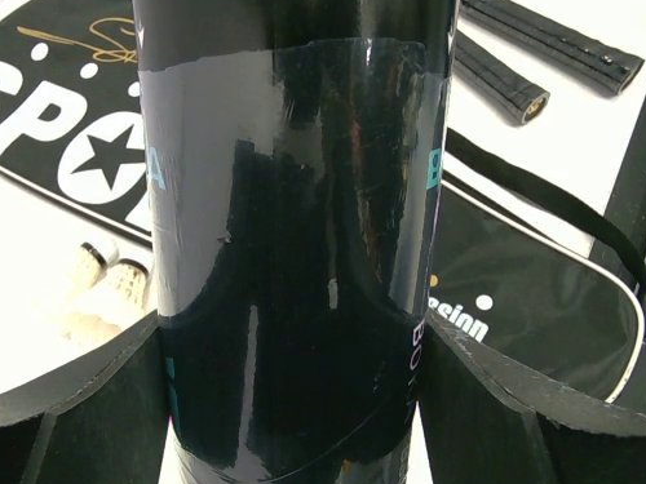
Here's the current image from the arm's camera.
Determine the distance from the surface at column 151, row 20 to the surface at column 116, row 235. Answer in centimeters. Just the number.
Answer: 37.2
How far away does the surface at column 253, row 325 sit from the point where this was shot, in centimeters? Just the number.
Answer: 10.0
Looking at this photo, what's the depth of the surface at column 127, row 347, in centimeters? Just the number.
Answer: 10.7
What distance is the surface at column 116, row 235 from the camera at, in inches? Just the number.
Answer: 16.9
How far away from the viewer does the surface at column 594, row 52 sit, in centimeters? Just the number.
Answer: 42.2
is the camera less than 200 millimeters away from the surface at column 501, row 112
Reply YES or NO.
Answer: NO
